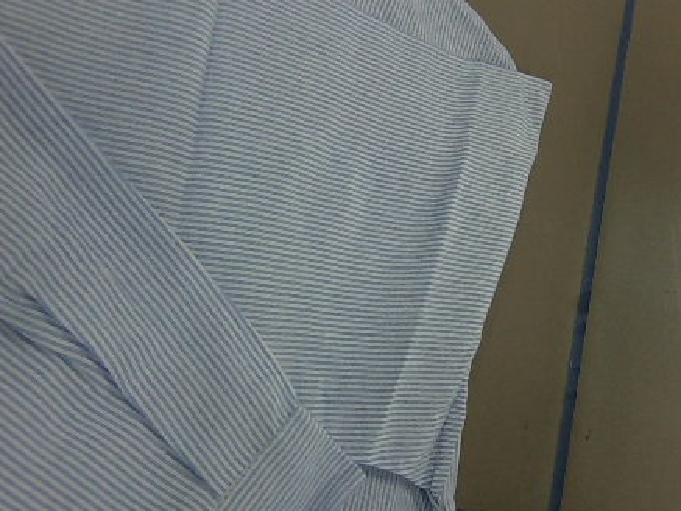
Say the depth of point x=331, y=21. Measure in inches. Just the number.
12.3

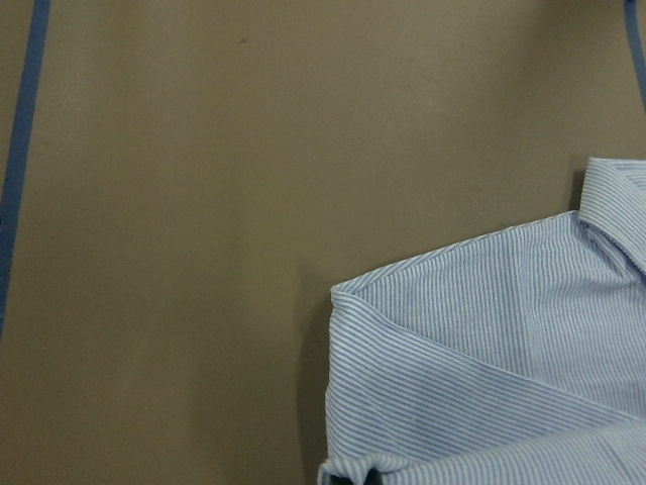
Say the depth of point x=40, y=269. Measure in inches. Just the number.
9.3

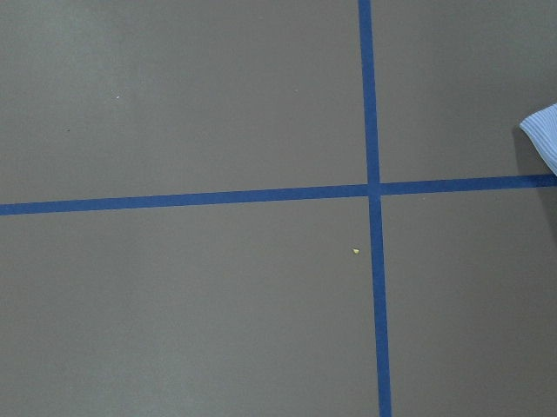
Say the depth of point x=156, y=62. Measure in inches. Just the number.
13.7

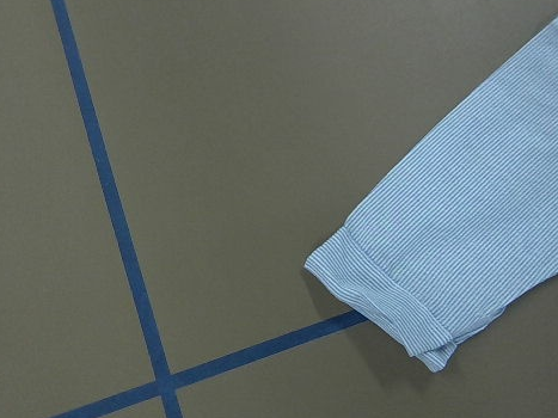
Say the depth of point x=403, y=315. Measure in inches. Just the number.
14.4

